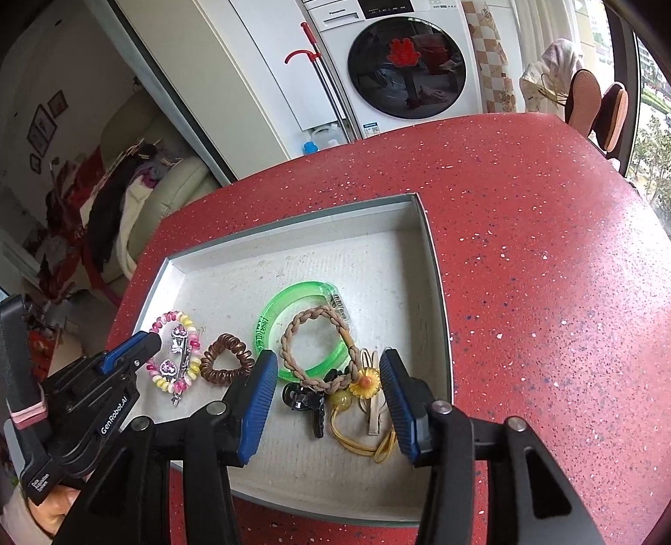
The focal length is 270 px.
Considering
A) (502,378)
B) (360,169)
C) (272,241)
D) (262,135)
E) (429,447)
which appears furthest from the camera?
(262,135)

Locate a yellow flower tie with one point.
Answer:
(365, 384)

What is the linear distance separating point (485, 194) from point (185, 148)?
1.288 meters

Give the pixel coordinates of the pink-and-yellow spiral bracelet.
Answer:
(180, 319)

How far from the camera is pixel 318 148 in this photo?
3.733ft

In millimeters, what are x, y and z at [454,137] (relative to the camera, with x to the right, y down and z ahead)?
(152, -173, 285)

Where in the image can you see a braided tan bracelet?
(317, 349)

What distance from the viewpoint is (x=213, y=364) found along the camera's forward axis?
19.8cm

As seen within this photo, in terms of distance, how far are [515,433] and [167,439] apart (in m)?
0.108

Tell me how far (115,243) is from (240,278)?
40.90 inches

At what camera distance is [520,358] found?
0.129 meters

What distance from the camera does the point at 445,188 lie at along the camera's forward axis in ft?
0.771

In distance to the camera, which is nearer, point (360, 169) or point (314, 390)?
point (314, 390)

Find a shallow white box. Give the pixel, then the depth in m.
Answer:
(291, 245), 0.249 m

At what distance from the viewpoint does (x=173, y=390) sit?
0.610ft

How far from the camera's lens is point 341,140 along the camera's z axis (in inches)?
45.75

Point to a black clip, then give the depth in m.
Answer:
(304,397), 0.142 m

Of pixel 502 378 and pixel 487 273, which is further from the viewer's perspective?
pixel 487 273

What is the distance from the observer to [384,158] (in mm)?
301

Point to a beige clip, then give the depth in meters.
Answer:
(376,417), 0.136 meters

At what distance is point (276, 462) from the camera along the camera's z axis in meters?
0.138

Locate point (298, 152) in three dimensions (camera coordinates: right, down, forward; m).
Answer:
(-0.158, -0.531, 1.087)

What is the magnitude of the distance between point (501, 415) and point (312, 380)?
114 millimetres
